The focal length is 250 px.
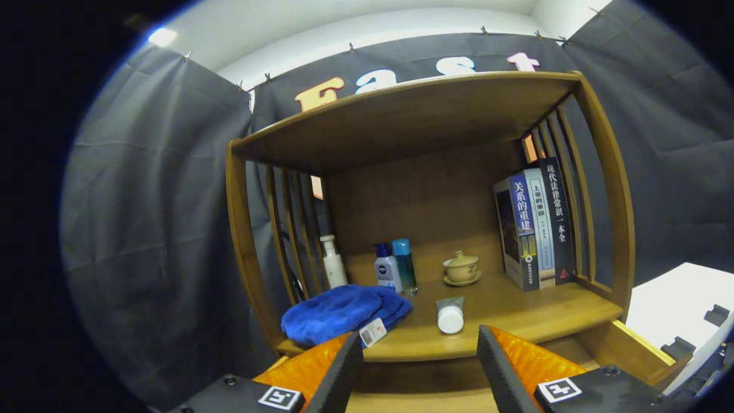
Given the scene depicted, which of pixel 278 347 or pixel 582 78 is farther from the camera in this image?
pixel 278 347

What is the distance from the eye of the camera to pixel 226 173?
1.254 ft

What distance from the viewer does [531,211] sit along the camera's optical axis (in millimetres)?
374

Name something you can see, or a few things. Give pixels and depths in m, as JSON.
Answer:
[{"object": "lidded cup", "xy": [461, 266], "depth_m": 0.493}, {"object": "wooden countertop", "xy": [531, 316], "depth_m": 0.269}, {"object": "white tube", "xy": [450, 316], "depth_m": 0.300}, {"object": "towel", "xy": [344, 313], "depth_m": 0.328}]

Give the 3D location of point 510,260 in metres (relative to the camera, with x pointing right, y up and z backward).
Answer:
(0.310, -0.130, -0.460)

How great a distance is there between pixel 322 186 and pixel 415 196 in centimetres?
26.5

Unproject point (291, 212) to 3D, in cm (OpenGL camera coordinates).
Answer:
(-16.5, -1.1, -51.8)

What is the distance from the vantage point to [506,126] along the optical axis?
45.2 cm

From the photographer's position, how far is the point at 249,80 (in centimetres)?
152.5

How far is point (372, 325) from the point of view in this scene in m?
0.328

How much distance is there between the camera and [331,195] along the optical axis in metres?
0.726

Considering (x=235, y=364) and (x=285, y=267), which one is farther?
(x=235, y=364)

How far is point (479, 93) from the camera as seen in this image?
1.016 ft

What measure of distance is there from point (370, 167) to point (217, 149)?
92.5 centimetres

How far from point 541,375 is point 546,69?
1759 millimetres

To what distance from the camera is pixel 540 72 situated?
23.6cm

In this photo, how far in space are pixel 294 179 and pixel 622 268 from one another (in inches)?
25.64

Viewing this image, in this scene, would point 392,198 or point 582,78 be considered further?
point 392,198
